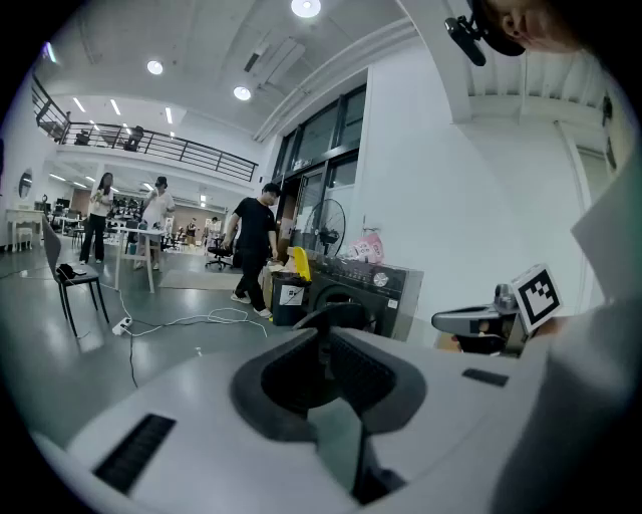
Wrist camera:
For the point at (297, 140) versus the machine at (377, 291), the deeper object is the point at (297, 140).
Looking through the camera, the point at (322, 158) is about 2.74 meters away.
How much farther the point at (219, 181) is than the point at (323, 218) from the camera: 1.61 meters.
Comparing how far the point at (196, 328) and the point at (204, 170) are from the camera, the nearer is the point at (196, 328).
The camera's distance to the point at (243, 160) comes out to 4.77 meters.
From the machine at (377, 291) to the point at (322, 158) it is 2.99 meters.
The estimated distance from the point at (243, 160) to the point at (297, 140) is 2.38 meters.
